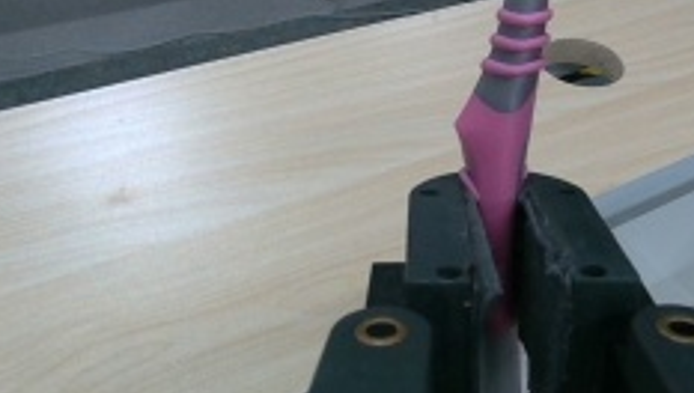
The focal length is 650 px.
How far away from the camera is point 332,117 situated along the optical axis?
12.93 inches

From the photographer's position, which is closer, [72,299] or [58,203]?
[72,299]

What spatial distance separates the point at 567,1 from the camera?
16.05 inches

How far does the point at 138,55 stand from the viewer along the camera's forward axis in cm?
150.6

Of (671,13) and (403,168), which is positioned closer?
(403,168)

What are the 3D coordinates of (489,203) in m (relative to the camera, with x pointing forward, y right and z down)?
(0.092, 0.021, 0.001)

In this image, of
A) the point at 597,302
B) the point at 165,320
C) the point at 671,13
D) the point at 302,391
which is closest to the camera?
the point at 597,302

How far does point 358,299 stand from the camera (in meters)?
0.25

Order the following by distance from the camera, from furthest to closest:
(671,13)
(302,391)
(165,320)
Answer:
(671,13) → (165,320) → (302,391)

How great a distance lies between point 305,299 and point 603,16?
0.912ft

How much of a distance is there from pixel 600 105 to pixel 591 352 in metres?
0.29

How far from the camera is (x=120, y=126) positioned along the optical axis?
1.070 feet

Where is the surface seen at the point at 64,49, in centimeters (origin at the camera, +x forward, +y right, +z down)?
(152.7, -61.9, -32.9)

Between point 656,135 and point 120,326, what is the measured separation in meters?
0.26

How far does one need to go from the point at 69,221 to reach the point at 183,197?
4.4 cm

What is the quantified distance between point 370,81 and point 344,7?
4.438ft

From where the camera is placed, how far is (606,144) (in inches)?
12.22

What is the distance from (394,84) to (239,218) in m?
0.12

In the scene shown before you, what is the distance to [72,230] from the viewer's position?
0.916 ft

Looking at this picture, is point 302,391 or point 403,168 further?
point 403,168

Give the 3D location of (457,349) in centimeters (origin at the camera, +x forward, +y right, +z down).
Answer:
(7.5, 1.3, 1.8)

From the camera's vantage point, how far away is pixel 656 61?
359 millimetres

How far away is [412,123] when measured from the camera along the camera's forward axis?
1.062 ft
